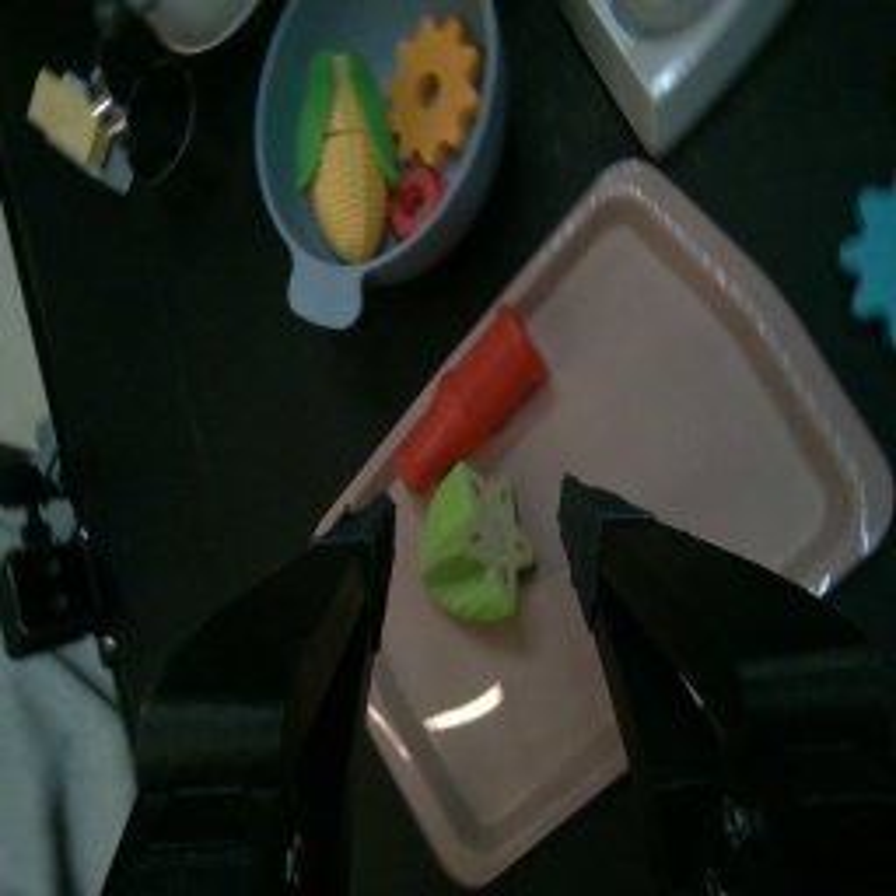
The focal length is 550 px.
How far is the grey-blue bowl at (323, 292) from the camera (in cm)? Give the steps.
True size ≈ 10.7 cm
Opposite edges: (257, 164), (495, 164)
Size in pixels = 495 − 257 = 238 px
Depth = focal length × true size / size in pixels = 550 × 10.7 / 238 = 24.7 cm
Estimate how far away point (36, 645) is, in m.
0.303
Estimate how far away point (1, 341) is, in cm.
36.3
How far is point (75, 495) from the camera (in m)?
0.338
